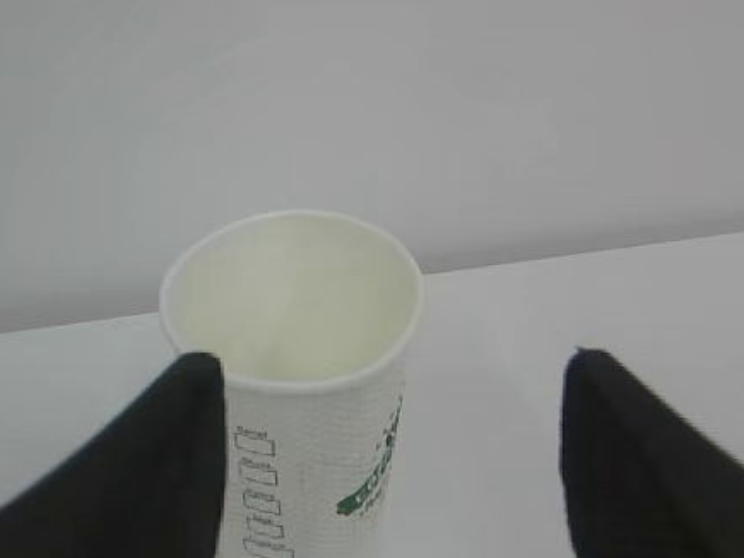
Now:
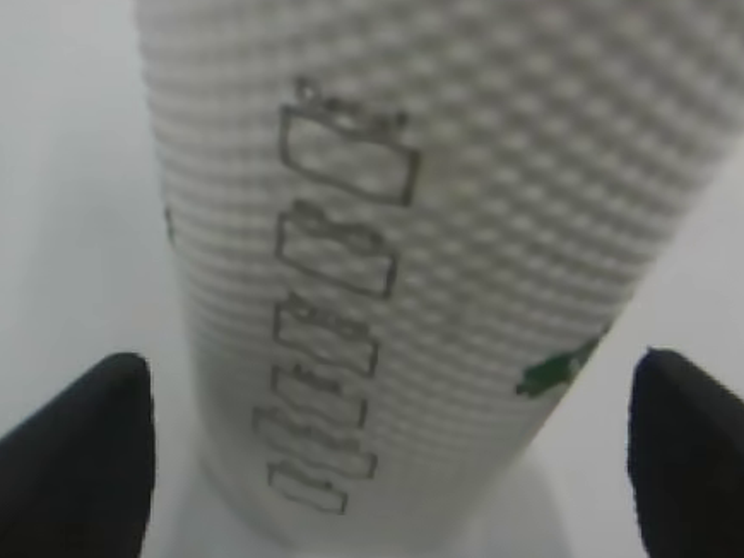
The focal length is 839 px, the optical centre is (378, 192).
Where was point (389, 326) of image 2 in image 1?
[281, 494]
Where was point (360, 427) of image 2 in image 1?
[283, 537]
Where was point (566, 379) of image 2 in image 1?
[359, 504]
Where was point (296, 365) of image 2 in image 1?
[254, 515]
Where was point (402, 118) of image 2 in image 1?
[266, 434]
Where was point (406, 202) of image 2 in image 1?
[273, 454]
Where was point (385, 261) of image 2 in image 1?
[272, 473]
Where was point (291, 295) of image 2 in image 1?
[247, 488]
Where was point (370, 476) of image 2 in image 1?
out of view
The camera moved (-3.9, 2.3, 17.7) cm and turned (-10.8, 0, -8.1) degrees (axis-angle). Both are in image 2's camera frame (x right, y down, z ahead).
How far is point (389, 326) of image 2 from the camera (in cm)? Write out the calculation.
Match in image 1: (281, 494)
Lens distortion: small
Corrected for the turn = (281, 494) rotated by (10.8, 0, 8.1) degrees = (257, 310)
Disparity in x = 257 - 389 = -132 px
Pixels from centre = 257 - 378 = -121 px
Depth = (focal length * move right - pixels from centre * move ahead) / disparity = (839 * (-3.9) - (-121) * 17.7) / (-132) = (-3272.1 - (-2141.7)) / (-132) = -1130.4 / (-132) = 8.6 cm
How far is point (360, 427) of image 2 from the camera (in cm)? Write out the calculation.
Match in image 1: (283, 537)
Lens distortion: small
Corrected for the turn = (283, 537) rotated by (10.8, 0, 8.1) degrees = (254, 348)
Disparity in x = 254 - 360 = -106 px
Pixels from centre = 254 - 378 = -124 px
Depth = (focal length * move right - pixels from centre * move ahead) / disparity = (839 * (-3.9) - (-124) * 17.7) / (-106) = (-3272.1 - (-2194.8)) / (-106) = -1077.3 / (-106) = 10.2 cm
